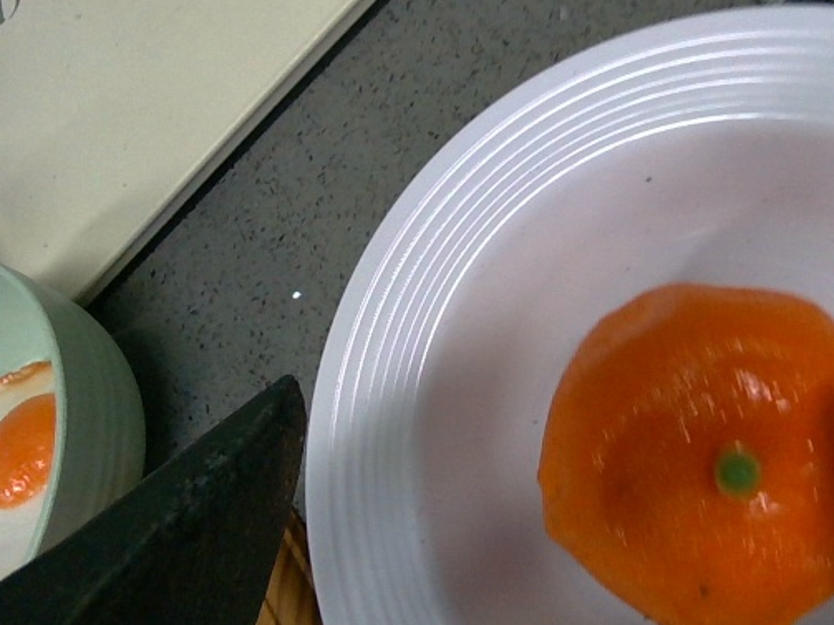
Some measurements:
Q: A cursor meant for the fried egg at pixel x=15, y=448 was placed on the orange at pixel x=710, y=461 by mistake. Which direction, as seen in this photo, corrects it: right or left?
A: left
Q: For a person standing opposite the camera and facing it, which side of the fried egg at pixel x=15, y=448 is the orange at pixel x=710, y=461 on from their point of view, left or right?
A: left
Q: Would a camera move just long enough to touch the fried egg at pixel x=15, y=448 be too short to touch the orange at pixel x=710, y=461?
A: no
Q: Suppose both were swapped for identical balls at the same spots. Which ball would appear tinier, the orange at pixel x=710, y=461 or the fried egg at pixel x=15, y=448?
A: the fried egg
